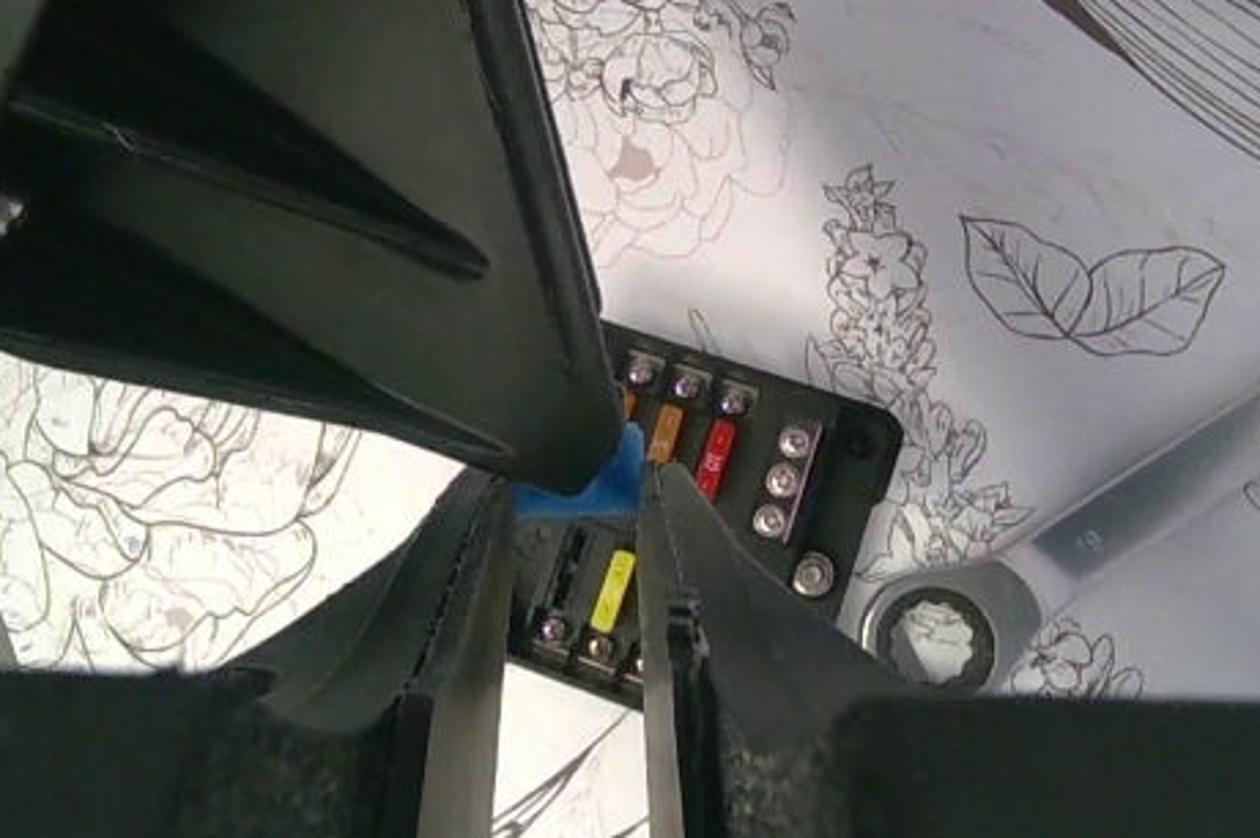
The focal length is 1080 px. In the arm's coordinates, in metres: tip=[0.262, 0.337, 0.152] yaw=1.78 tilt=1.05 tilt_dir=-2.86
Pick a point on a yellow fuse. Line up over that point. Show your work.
Yellow fuse: pixel (617, 587)
Spot straight below the gripper: (545, 489)
Offset right in the picture ≈ -0.003 m
Offset up in the picture ≈ -0.017 m
Picture right, in the arm's axes = (cos(yaw), sin(yaw)) = (cos(1.78), sin(1.78)) = (-0.208, 0.978)
Picture up, in the arm's axes = (-sin(yaw), cos(yaw)) = (-0.978, -0.208)
Move = offset right × picture right + offset up × picture up = -0.003 × (-0.208, 0.978) + (-0.017) × (-0.978, -0.208) = (0.017, 0.001) m
New position = tip + move = (0.262, 0.337) + (0.017, 0.001) = (0.279, 0.338) m
Length of the move = √(0.017² + 0.001²) = 0.017 m
Lined up before the move (within 0.02 m)? 0.017 < 0.02, so yes
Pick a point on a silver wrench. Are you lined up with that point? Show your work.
Silver wrench: pixel (1006, 592)
Spot straight below the gripper: (545, 489)
Offset right in the picture ≈ 0.091 m
Offset up in the picture ≈ -0.019 m
Picture right, in the arm's axes = (cos(yaw), sin(yaw)) = (cos(1.78), sin(1.78)) = (-0.208, 0.978)
Picture up, in the arm's axes = (-sin(yaw), cos(yaw)) = (-0.978, -0.208)
Move = offset right × picture right + offset up × picture up = 0.091 × (-0.208, 0.978) + (-0.019) × (-0.978, -0.208) = (0.000, 0.093) m
New position = tip + move = (0.262, 0.337) + (0.000, 0.093) = (0.262, 0.430) m
Length of the move = √(0.000² + 0.093²) = 0.093 m
Lined up (within 0.02 m)? 0.093 ≥ 0.02, so no
